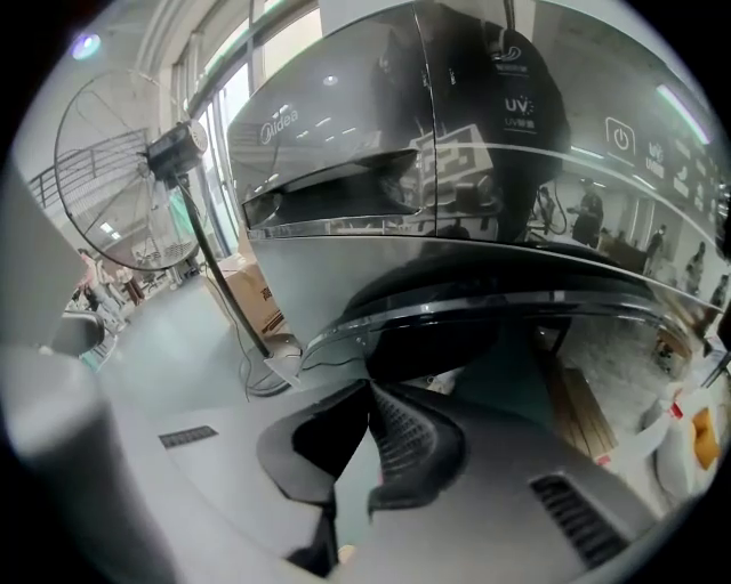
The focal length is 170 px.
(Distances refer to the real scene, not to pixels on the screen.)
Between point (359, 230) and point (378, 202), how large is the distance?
0.023 metres

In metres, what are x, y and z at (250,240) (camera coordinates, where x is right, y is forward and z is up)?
(-0.147, 0.184, 0.065)

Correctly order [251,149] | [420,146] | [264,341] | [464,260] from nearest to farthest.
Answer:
[420,146], [464,260], [251,149], [264,341]

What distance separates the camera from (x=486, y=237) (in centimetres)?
7.2

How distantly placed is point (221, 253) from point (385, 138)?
3.848 m

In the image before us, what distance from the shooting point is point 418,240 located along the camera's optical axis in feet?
0.296

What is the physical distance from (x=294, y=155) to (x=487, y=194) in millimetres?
118

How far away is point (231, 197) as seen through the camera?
68.03 inches

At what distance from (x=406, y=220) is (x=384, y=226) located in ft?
0.045

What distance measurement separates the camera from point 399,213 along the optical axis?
88mm

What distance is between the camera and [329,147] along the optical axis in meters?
0.081

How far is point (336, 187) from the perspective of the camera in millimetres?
97

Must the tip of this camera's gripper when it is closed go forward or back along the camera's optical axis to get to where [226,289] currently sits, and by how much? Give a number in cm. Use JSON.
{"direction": "forward", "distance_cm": 53.6}

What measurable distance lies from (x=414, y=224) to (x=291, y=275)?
0.139 m

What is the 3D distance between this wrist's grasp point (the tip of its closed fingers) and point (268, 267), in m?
0.168

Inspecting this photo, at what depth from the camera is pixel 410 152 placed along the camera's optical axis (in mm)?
67

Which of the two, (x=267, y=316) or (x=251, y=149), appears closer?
(x=251, y=149)

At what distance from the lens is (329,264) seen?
136mm

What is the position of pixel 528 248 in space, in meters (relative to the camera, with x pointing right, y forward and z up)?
(0.073, 0.062, 0.021)

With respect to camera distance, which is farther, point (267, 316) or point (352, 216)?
point (267, 316)

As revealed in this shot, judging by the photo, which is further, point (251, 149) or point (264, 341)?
point (264, 341)

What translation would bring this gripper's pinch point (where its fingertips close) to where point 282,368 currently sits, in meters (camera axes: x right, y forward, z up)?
(-0.390, 0.595, -0.296)

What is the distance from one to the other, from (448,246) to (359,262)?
0.197 feet

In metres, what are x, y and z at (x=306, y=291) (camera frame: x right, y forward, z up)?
(-0.066, 0.176, 0.001)

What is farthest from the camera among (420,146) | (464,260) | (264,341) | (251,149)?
(264,341)

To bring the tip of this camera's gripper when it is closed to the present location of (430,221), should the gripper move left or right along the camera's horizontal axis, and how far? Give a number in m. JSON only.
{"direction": "right", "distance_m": 0.038}

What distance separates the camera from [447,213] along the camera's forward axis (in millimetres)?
75
